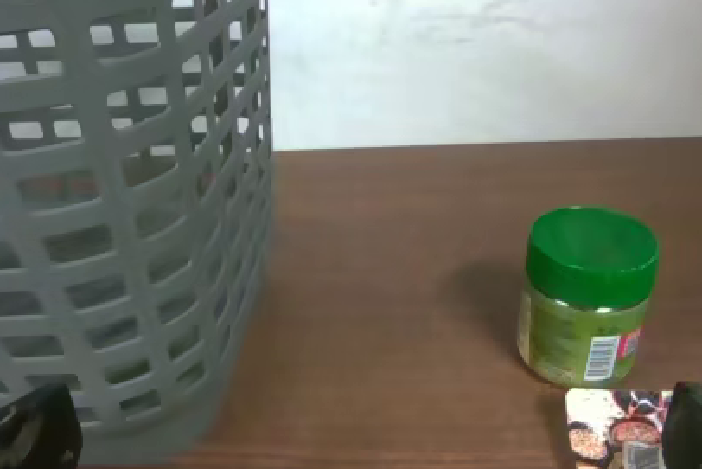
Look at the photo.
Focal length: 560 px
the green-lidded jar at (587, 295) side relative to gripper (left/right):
right
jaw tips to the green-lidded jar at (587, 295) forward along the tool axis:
16 cm
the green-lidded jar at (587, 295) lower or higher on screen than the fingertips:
higher
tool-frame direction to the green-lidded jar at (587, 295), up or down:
down
